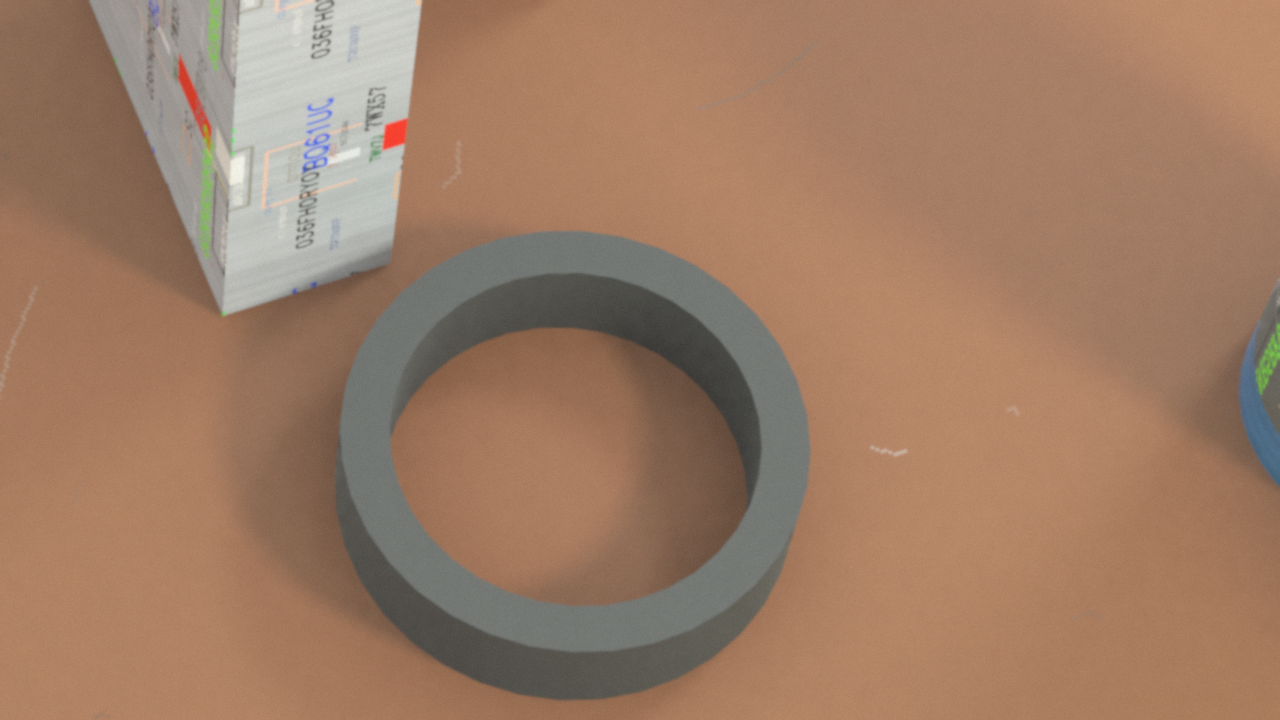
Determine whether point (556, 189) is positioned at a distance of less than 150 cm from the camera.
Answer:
Yes
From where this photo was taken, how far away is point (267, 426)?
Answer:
97.6 cm
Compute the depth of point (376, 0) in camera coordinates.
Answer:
89.8 cm
